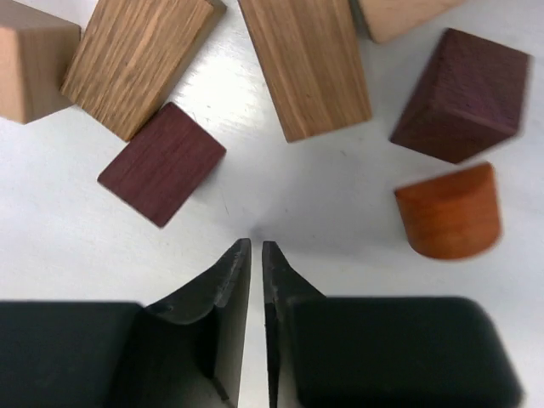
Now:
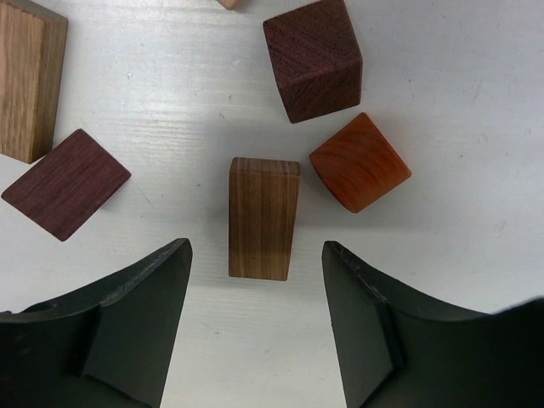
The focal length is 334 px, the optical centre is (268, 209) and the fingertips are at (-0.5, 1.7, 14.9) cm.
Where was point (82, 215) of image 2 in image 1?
[178, 198]
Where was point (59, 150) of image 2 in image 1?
[152, 125]
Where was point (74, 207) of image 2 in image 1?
[170, 190]
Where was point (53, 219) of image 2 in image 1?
[150, 204]
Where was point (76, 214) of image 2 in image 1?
[172, 197]
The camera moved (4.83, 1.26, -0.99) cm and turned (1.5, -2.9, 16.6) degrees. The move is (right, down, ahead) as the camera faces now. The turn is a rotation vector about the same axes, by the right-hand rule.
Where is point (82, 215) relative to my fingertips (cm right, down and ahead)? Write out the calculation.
In image 1: (178, 198)
Lens distortion: small
Corrected for the turn = (178, 198) rotated by (-1.5, 2.9, -16.6) degrees = (197, 230)
Disparity in x = 197 - 82 = 115 px
Pixels from centre = 197 - 268 = -71 px
Depth = (focal length * move right - pixels from centre * move ahead) / disparity = (334 * 4.83 - (-71) * (-0.99)) / 115 = (1613.22 - 70.29) / 115 = 1542.93 / 115 = 13.4 cm
Right of the camera = (x - centre x) * depth / focal length = (82 - 268) * 13.4 / 334 = -7.5 cm
Down from the camera = (y - centre y) * depth / focal length = (215 - 209) * 13.4 / 334 = 0.2 cm
Offset = (right, down, depth) - fingertips = (-7.5, 0.2, 13.4) - (-0.5, 1.7, 14.9) = (-7.0, -1.5, -1.5) cm
Is that point where the fingertips would close? no
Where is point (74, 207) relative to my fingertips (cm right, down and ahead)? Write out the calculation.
In image 1: (170, 190)
Lens distortion: small
Corrected for the turn = (170, 190) rotated by (-1.5, 2.9, -16.6) degrees = (188, 225)
Disparity in x = 188 - 74 = 114 px
Pixels from centre = 188 - 268 = -80 px
Depth = (focal length * move right - pixels from centre * move ahead) / disparity = (334 * 4.83 - (-80) * (-0.99)) / 114 = (1613.22 - 79.2) / 114 = 1534.02 / 114 = 13.5 cm
Right of the camera = (x - centre x) * depth / focal length = (74 - 268) * 13.5 / 334 = -7.8 cm
Down from the camera = (y - centre y) * depth / focal length = (207 - 209) * 13.5 / 334 = -0.1 cm
Offset = (right, down, depth) - fingertips = (-7.8, -0.1, 13.5) - (-0.5, 1.7, 14.9) = (-7.3, -1.8, -1.4) cm
Is that point where the fingertips would close? no
